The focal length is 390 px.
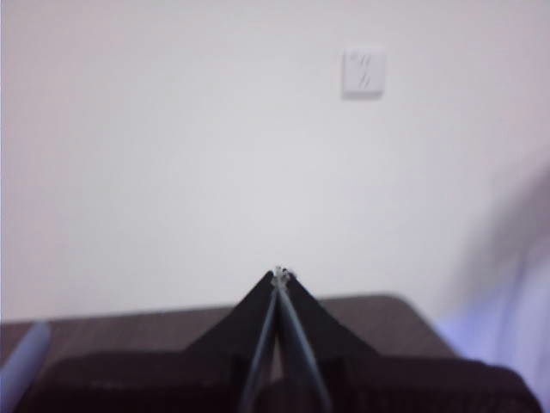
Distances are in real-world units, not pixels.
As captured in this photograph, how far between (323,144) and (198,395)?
78.8cm

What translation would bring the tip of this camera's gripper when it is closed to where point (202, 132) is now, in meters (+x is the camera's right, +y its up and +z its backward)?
(-0.160, 0.173, -0.646)

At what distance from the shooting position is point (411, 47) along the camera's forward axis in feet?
2.617

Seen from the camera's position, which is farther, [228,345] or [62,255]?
[62,255]

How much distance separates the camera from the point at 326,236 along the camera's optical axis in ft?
2.856

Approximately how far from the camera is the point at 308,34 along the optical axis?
0.765m

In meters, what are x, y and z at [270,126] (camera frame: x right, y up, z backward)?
(-0.024, 0.161, -0.796)

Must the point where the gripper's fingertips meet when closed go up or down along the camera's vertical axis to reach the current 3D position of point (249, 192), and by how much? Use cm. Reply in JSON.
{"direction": "up", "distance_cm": 5.3}

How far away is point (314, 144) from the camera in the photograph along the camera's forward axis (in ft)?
2.681

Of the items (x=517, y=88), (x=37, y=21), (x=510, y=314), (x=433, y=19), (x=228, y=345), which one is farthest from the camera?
(x=510, y=314)

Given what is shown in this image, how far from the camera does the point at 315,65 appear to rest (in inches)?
30.73

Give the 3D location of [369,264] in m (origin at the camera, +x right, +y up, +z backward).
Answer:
(0.203, -0.138, -0.902)

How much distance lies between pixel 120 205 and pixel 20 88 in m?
0.275

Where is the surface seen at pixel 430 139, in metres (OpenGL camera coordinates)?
(0.325, 0.143, -0.848)

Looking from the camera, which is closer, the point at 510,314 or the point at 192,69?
the point at 192,69

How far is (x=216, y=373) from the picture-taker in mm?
55

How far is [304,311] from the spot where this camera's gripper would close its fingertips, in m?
0.034

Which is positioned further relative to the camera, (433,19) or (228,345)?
(433,19)

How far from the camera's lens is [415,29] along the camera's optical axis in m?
0.792

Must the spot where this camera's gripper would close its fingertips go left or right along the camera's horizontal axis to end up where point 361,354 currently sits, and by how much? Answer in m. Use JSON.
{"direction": "right", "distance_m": 0.017}

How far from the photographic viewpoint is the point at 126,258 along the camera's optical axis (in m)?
0.831

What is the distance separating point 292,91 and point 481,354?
803 mm

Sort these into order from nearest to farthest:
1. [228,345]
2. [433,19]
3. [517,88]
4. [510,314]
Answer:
1. [228,345]
2. [433,19]
3. [517,88]
4. [510,314]

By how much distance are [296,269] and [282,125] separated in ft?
1.068

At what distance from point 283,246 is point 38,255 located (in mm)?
508

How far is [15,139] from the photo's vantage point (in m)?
0.733

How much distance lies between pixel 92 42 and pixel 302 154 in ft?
1.466
